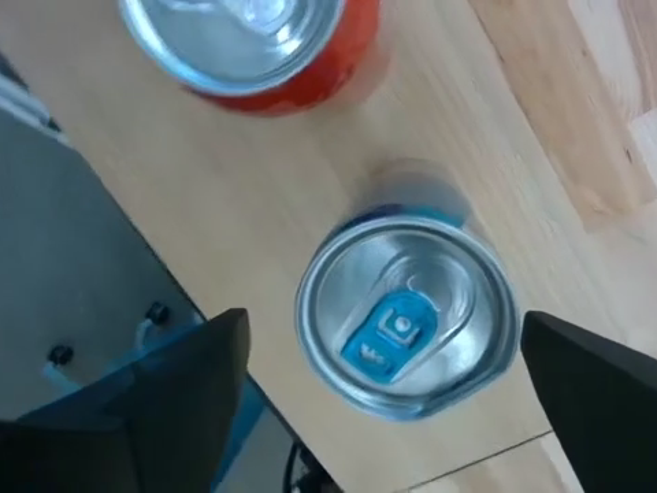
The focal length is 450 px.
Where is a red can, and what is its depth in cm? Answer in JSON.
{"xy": [252, 49], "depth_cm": 10.0}
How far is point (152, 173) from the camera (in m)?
0.24
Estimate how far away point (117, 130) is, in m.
0.24
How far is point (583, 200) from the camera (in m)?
0.26
